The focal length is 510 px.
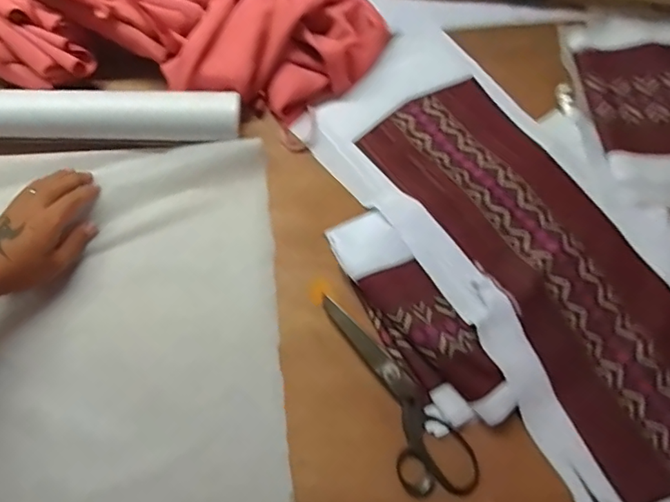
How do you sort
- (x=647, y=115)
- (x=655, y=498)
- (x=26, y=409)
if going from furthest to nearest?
1. (x=647, y=115)
2. (x=655, y=498)
3. (x=26, y=409)

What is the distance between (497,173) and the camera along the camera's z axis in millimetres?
596

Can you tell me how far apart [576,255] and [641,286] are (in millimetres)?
71

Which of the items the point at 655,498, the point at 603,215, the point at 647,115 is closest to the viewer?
the point at 655,498

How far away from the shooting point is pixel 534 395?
0.521 meters

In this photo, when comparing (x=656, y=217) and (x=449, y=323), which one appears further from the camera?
(x=656, y=217)

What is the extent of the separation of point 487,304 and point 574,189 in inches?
7.00

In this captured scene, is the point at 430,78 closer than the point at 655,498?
No

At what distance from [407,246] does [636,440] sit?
26.9 centimetres

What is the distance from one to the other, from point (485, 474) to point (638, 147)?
0.399 meters

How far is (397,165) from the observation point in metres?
0.595

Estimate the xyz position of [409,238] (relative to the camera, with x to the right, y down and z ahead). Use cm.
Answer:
(7.3, -1.3, 55.7)

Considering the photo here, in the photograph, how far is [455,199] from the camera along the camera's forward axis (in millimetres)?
574

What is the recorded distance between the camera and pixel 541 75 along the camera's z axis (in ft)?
2.171

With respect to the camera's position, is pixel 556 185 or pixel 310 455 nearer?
pixel 310 455

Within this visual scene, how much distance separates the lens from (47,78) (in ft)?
1.690

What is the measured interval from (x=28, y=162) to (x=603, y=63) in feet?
2.271

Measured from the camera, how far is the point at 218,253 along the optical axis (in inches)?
21.30

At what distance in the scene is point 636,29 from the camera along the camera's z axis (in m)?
0.699

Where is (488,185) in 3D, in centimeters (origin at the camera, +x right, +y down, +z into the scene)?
(16.0, -7.1, 58.9)

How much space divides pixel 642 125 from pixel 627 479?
1.247 ft

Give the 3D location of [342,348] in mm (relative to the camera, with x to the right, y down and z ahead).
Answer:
(4, 97, 518)

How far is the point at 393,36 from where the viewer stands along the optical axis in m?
0.657
